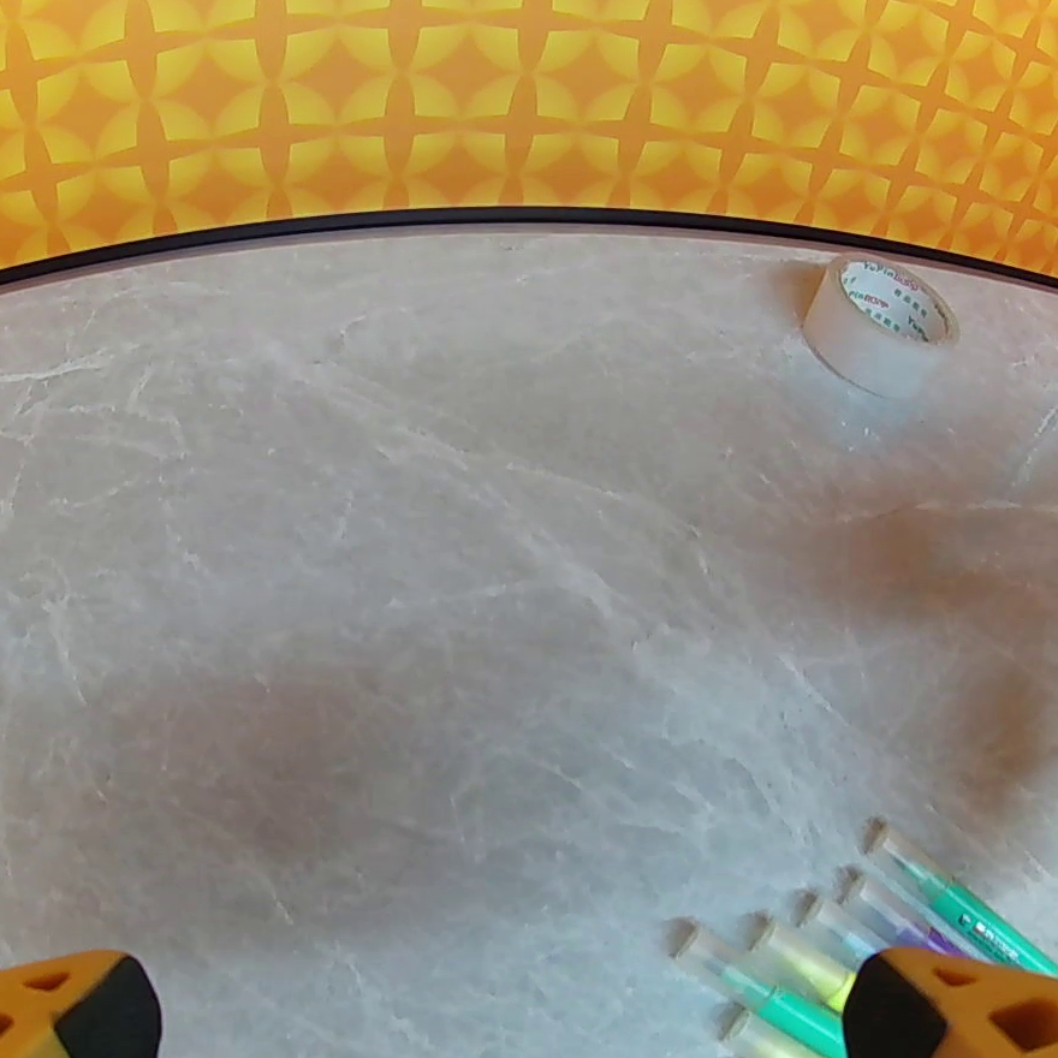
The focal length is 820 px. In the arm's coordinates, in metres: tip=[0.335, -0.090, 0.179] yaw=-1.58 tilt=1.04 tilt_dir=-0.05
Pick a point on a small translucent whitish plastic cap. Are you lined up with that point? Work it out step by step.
Small translucent whitish plastic cap: pixel (760, 1044)
Going straight down, the gripper lands at: (409, 1024)
Gap right in the image ~ 0.117 m
Gap up in the image ~ -0.017 m
Image right, in the arm's axes = (cos(yaw), sin(yaw)) = (cos(-1.58), sin(-1.58)) = (-0.009, -1.000)
Image up, in the arm's axes = (-sin(yaw), cos(yaw)) = (1.000, -0.009)
Move = gap right * image right + gap up * image up = 0.117 * (-0.009, -1.000) + (-0.017) * (1.000, -0.009) = (-0.018, -0.117) m
Goal = tip + move = (0.335, -0.090) + (-0.018, -0.117) = (0.317, -0.207) m
Length of the move = sqrt((-0.018)**2 + (-0.117)**2) = 0.118 m
Lined up (within 0.02 m)? 0.118 >= 0.02, so no
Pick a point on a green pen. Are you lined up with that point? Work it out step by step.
Green pen: pixel (899, 860)
Going straight down, the gripper lands at: (409, 1024)
Gap right in the image ~ 0.192 m
Gap up in the image ~ 0.046 m
Image right, in the arm's axes = (cos(yaw), sin(yaw)) = (cos(-1.58), sin(-1.58)) = (-0.009, -1.000)
Image up, in the arm's axes = (-sin(yaw), cos(yaw)) = (1.000, -0.009)
Move = gap right * image right + gap up * image up = 0.192 * (-0.009, -1.000) + 0.046 * (1.000, -0.009) = (0.044, -0.192) m
Goal = tip + move = (0.335, -0.090) + (0.044, -0.192) = (0.379, -0.282) m
Length of the move = sqrt(0.044**2 + (-0.192)**2) = 0.197 m
Lined up (within 0.02 m)? 0.197 >= 0.02, so no
